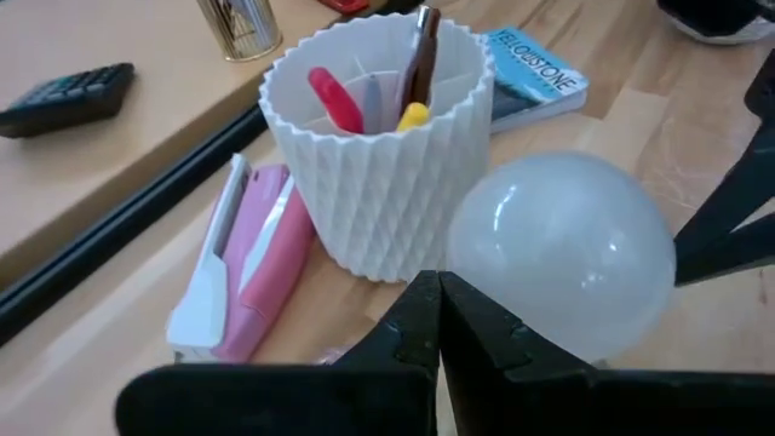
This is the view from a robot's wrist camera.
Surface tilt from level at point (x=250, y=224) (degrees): 7
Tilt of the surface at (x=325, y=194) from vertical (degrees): 0
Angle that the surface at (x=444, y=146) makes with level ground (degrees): 88
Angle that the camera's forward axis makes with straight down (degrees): 40
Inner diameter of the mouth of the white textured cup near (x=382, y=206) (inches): 4
